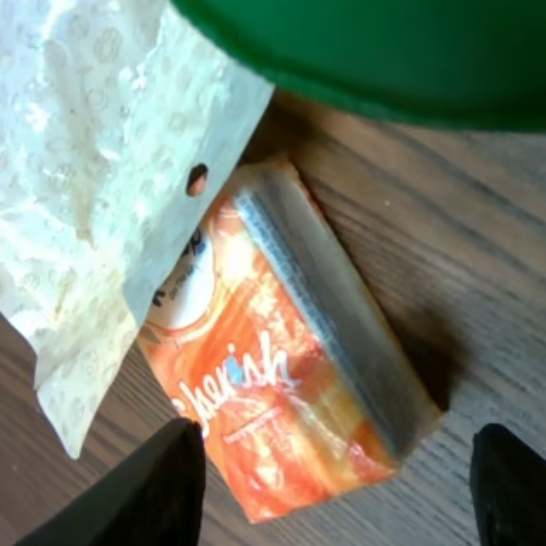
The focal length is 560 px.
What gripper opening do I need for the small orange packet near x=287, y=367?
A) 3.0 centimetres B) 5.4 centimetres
B
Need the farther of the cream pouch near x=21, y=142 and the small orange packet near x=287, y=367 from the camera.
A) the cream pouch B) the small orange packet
A
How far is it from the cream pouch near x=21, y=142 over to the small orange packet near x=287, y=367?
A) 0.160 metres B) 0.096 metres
B
